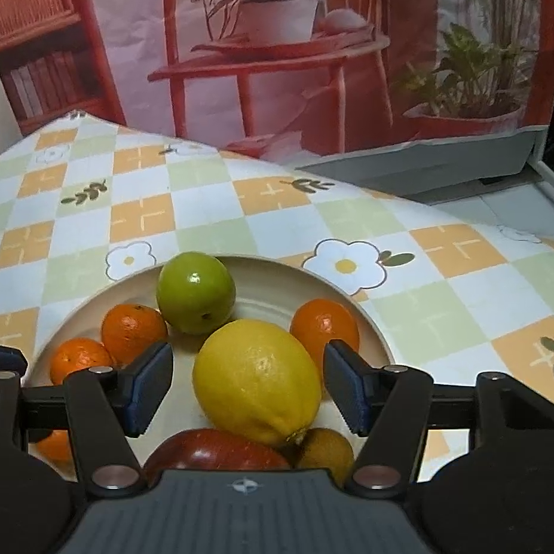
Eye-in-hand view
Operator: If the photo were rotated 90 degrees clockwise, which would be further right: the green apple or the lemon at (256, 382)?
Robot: the green apple
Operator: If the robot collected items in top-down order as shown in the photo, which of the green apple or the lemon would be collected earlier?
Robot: the green apple
